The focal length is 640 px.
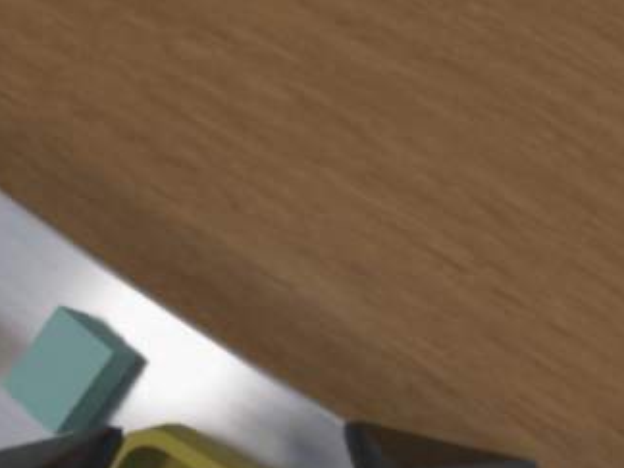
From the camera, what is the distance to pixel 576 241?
1076mm

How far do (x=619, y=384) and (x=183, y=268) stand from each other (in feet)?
2.63

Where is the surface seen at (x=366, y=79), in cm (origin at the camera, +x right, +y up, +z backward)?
(10.4, 28.7, -116.1)

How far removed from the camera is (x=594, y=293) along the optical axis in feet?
3.46

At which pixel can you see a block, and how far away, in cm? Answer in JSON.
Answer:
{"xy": [68, 370], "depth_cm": 25.6}

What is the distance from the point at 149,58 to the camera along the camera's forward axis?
1194 mm

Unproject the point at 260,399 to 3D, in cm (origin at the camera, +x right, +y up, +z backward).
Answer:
(-2.3, -7.6, -28.3)

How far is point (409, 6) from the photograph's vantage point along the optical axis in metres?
1.19

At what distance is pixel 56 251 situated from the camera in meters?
0.30

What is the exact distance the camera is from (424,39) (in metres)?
1.18

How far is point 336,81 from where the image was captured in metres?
1.16

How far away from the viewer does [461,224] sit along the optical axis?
3.584 ft
